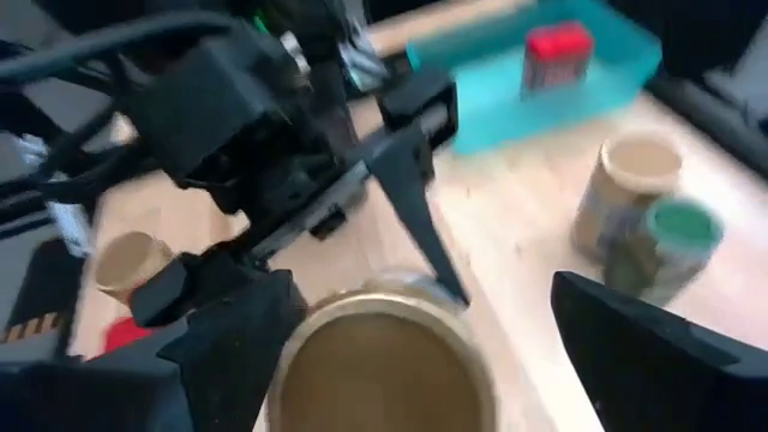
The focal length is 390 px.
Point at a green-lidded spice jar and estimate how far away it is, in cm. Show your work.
Location: (663, 256)
Opposite edges: (638, 230), (690, 278)
Size in the image = sqrt((690 - 638)^2 + (278 - 230)^2) = 71 px
Physical size: about 5.1 cm
Distance = focal length * physical size / size in the image = 390 * 5.1 / 71 = 28.0 cm
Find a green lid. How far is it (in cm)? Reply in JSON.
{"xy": [684, 227], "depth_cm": 25.3}
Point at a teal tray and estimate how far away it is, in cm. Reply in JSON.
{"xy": [478, 49], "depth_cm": 56.0}
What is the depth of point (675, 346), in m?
0.07
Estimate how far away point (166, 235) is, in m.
0.48
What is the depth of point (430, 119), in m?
0.18
